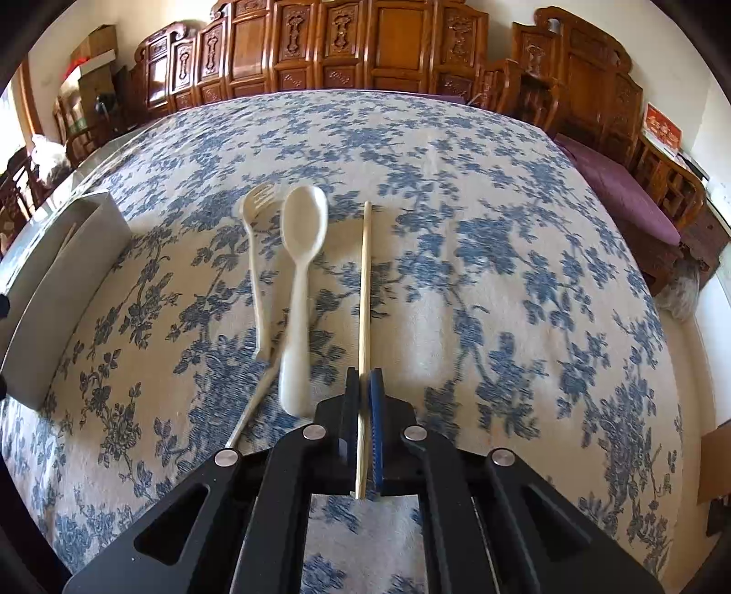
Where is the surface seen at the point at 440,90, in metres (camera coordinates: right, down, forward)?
(0.310, -0.886, 0.861)

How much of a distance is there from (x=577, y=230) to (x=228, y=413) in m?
0.32

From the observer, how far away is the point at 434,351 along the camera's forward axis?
14.2 centimetres

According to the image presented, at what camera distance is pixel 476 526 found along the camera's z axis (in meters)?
0.04

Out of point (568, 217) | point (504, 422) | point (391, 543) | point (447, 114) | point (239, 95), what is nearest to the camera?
point (391, 543)

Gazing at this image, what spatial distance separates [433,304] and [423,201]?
10.5 cm

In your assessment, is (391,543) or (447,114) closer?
(391,543)

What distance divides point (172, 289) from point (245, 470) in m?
0.15

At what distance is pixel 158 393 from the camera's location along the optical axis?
122 millimetres

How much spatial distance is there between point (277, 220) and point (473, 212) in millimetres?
158

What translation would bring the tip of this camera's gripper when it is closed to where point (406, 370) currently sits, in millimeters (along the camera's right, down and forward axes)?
(20, -6, 7)

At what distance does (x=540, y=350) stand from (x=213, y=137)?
49.3 centimetres

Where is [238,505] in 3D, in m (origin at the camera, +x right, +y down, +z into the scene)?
(-0.034, 0.053, 0.057)

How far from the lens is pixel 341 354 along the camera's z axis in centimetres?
14.0

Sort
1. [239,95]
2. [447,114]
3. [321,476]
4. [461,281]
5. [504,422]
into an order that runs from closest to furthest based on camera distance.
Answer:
1. [321,476]
2. [504,422]
3. [461,281]
4. [447,114]
5. [239,95]

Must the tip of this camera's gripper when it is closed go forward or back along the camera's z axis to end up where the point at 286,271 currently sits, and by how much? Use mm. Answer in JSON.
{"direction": "forward", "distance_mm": 42}

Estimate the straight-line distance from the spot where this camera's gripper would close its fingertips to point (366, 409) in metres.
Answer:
0.02

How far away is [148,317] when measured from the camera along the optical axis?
0.15 metres

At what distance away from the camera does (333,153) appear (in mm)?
268

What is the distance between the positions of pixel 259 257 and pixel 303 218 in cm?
4.1

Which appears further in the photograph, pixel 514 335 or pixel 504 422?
pixel 514 335

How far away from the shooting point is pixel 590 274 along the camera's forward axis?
178 mm

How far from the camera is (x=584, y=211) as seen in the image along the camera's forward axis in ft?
0.77

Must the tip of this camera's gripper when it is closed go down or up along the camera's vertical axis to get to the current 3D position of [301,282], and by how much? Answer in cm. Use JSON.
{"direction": "up", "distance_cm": 5.2}

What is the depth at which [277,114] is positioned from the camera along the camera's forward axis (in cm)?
37.9

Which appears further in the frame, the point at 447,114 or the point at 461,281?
the point at 447,114

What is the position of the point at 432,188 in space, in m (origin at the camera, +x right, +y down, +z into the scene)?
(0.061, -0.108, 0.230)
